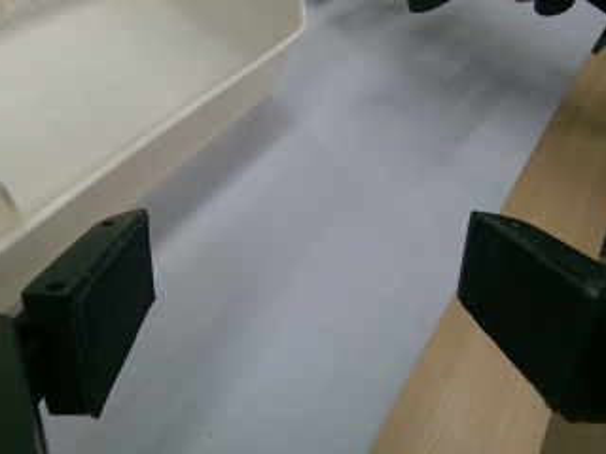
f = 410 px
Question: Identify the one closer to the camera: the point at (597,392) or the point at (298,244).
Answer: the point at (597,392)

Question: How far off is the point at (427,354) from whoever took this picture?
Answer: ~20.9 centimetres

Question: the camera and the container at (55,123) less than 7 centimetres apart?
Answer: no

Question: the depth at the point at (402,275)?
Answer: ~21.1 centimetres

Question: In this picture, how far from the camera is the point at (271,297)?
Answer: ~18.2 centimetres

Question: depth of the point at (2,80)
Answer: ~18.5 centimetres

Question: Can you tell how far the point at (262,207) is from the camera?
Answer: ~20.3 centimetres

